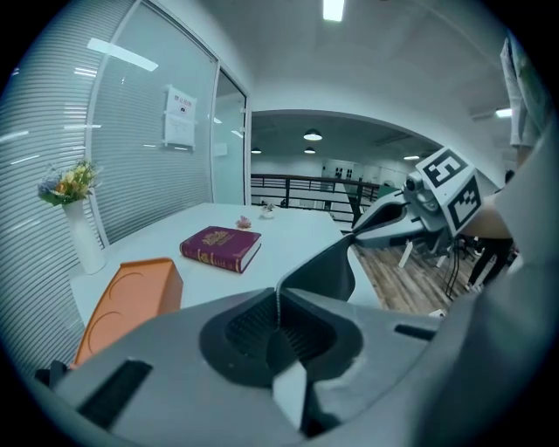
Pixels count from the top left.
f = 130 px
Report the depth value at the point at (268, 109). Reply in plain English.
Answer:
Roughly 190.0 cm.
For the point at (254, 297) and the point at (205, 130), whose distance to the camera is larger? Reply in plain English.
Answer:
The point at (205, 130) is the more distant one.
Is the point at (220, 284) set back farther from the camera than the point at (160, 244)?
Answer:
no
